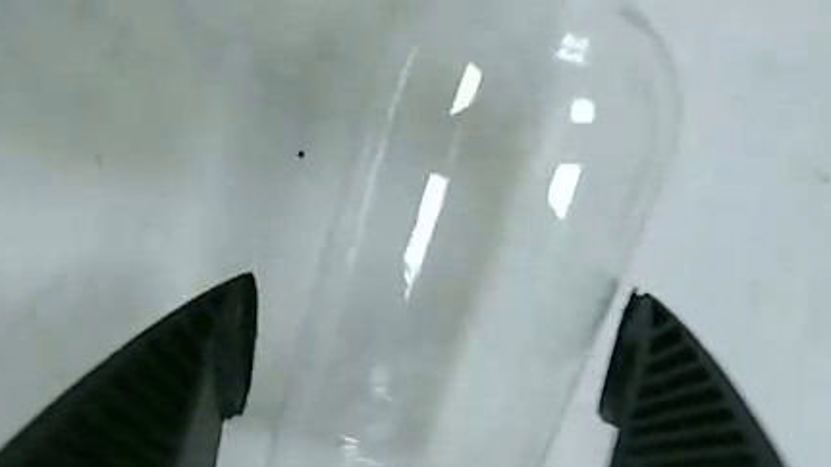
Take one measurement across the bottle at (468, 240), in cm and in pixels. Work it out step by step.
Actual size ≈ 5.3 cm
Edges: (344, 199), (617, 289)
Apparent size = √((617 - 344)² + (289 - 199)²) = 287 px
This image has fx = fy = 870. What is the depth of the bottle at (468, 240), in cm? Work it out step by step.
Depth = focal length × actual size / apparent size = 870 × 5.3 / 287 = 16.1 cm
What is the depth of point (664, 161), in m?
0.151
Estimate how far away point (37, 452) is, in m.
0.097
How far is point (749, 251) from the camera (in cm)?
15.8
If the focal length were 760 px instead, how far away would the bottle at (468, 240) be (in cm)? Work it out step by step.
Depth = focal length × actual size / apparent size = 760 × 5.3 / 287 = 14.0 cm
